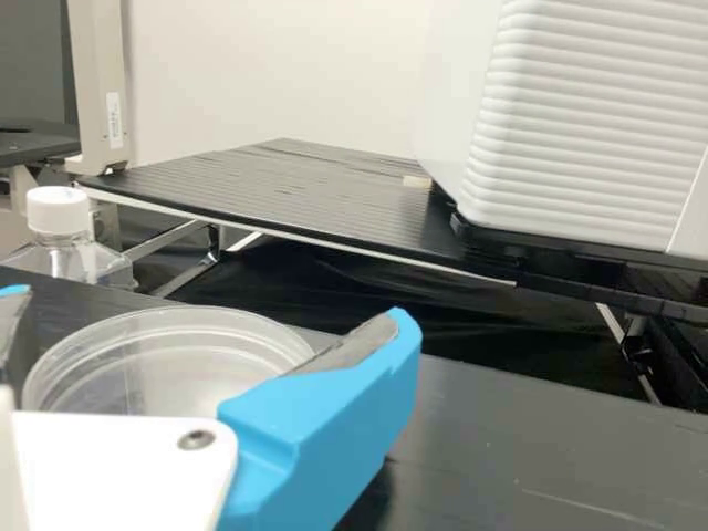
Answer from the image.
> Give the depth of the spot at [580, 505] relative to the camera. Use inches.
Approximately 6.1 in.
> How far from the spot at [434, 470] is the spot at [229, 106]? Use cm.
Approximately 99.8 cm.
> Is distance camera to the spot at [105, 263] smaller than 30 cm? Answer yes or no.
No.
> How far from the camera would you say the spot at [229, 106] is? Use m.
Approximately 1.034 m.
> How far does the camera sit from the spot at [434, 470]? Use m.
Approximately 0.162 m.
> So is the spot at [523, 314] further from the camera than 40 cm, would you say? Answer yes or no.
Yes.
